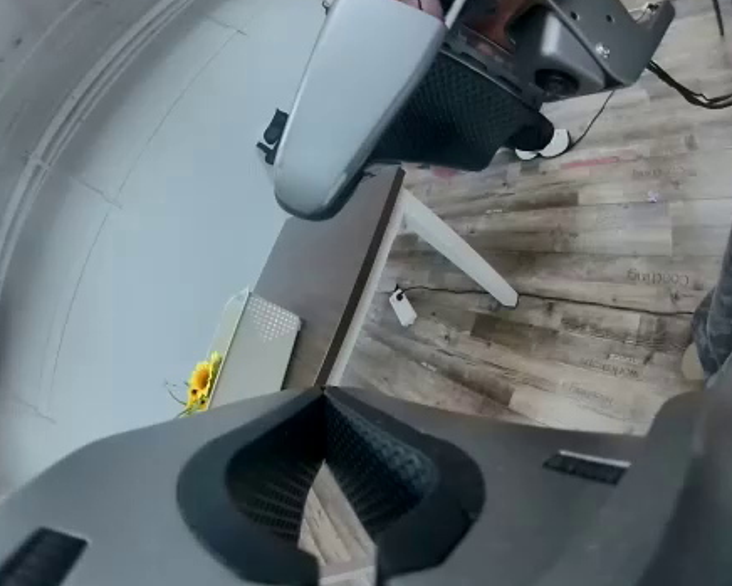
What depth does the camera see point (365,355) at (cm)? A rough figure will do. 143 cm
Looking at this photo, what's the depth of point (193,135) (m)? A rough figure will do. 1.73 m
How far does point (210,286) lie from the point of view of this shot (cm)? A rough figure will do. 211 cm
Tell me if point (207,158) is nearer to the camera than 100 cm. no
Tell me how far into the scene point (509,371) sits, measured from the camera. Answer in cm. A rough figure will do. 82 cm
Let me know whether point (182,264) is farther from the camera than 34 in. yes
